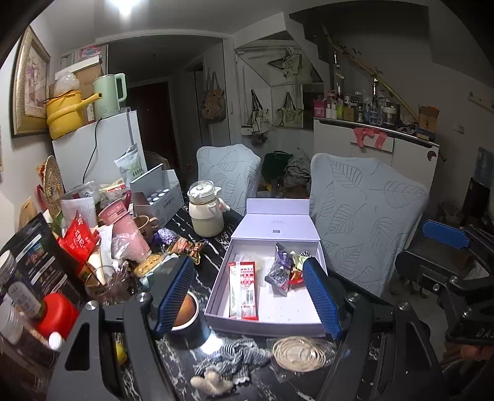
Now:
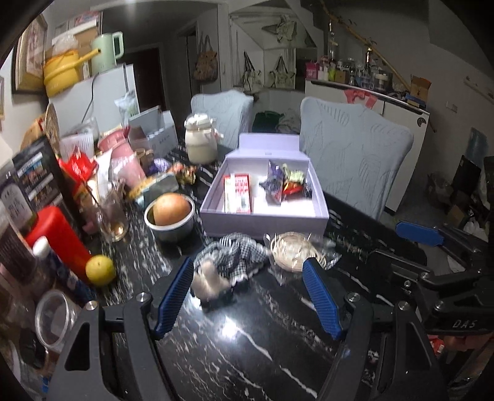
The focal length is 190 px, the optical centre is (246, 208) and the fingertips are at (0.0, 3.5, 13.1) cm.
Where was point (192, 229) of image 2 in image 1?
[197, 325]
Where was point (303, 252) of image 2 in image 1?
[304, 353]
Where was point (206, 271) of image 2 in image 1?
[211, 380]
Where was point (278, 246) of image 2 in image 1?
[280, 350]
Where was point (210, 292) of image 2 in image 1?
[215, 392]
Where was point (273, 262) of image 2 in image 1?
[275, 362]
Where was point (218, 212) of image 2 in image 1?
[223, 317]
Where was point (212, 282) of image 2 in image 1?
[217, 386]
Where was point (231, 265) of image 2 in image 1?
[234, 371]
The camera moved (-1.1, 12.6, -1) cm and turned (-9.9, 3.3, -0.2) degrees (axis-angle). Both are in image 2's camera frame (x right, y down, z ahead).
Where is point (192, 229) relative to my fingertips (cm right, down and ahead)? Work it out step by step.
In image 1: (197, 325)
Lens distortion: too large to triangulate
Estimated depth ≈ 35.4 cm
Right of the camera ≈ -10.4 cm
Down from the camera ≈ 4.0 cm
From the fingertips = (right, down, depth) - fingertips = (-10.4, 4.0, 35.4) - (0.0, 3.5, 13.1) = (-10.4, 0.5, 22.3) cm
Between the fingers? no
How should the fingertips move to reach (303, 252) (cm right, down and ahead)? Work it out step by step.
In image 1: (304, 353)
Lens distortion: too large to triangulate
Estimated depth ≈ 28.4 cm
Right of the camera ≈ 9.0 cm
Down from the camera ≈ 6.9 cm
From the fingertips = (right, down, depth) - fingertips = (9.0, 6.9, 28.4) - (0.0, 3.5, 13.1) = (9.0, 3.4, 15.3) cm
Between the fingers? no
